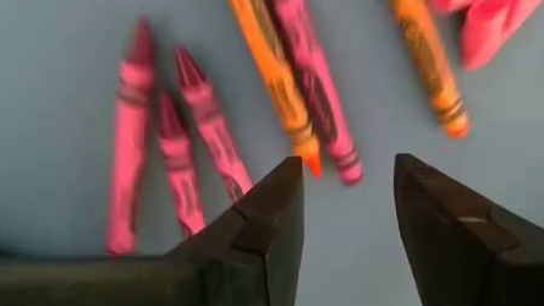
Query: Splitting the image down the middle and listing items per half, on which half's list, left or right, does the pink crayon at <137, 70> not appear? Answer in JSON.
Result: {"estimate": "right"}
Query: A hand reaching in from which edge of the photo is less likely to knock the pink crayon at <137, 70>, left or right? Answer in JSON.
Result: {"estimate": "right"}
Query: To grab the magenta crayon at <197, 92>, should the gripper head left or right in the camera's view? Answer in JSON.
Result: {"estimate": "left"}
